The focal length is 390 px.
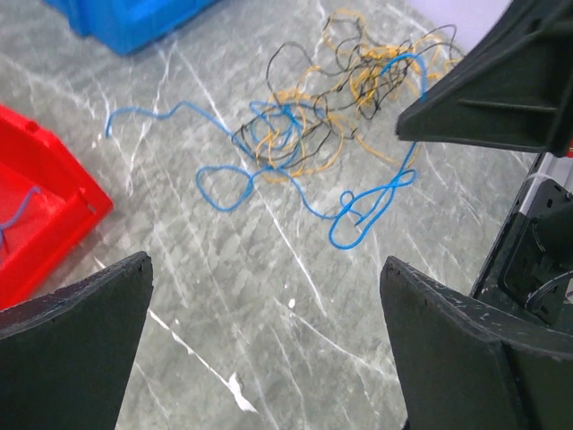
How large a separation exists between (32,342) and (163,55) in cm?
40.5

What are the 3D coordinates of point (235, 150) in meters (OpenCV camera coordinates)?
(-0.052, -0.064, 0.389)

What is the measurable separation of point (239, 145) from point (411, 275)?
0.302 metres

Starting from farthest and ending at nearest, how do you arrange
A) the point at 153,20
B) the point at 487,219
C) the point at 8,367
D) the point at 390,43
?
1. the point at 390,43
2. the point at 487,219
3. the point at 153,20
4. the point at 8,367

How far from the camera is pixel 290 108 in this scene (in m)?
0.437

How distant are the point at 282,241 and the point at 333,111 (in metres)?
0.185

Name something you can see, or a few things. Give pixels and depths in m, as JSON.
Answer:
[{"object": "desk", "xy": [279, 340], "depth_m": 0.317}, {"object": "red bin", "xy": [73, 193], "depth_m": 0.290}]

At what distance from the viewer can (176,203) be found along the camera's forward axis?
0.345 metres

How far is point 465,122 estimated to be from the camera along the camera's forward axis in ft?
0.724

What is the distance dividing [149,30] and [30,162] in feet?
0.604

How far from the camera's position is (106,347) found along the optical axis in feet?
0.357

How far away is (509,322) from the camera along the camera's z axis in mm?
85

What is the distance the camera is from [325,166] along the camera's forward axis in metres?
0.415

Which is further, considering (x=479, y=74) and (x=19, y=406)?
(x=479, y=74)

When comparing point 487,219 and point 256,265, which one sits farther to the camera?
point 487,219

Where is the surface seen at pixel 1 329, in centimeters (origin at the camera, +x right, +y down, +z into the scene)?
(-5.6, 2.2, 7.5)

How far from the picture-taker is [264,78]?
17.65 inches

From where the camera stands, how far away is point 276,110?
43.0 cm
